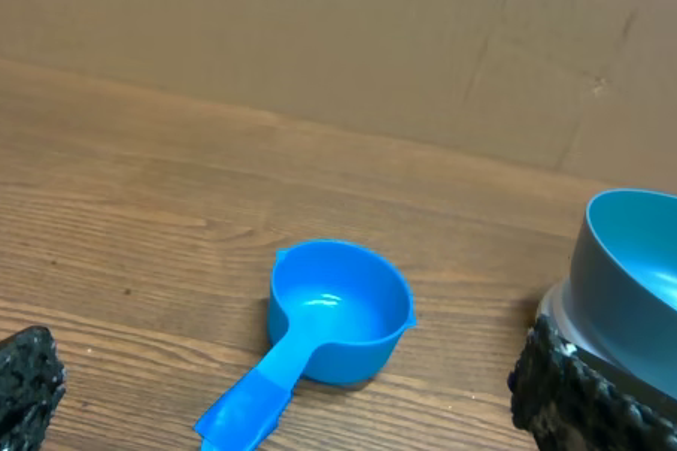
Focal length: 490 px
What's the left/right, up/down, in/out move that gets the jaws onto the scoop handle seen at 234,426?
(1) left 3 cm, then down 11 cm, then forward 7 cm (2) left 3 cm, then up 11 cm, then forward 7 cm (3) right 3 cm, then up 11 cm, then forward 7 cm (4) right 3 cm, then down 11 cm, then forward 7 cm
(1)
how far the small blue scoop seen at 342,317 from gripper fingers
(1) 37 cm (2) 24 cm (3) 58 cm (4) 92 cm
(2)
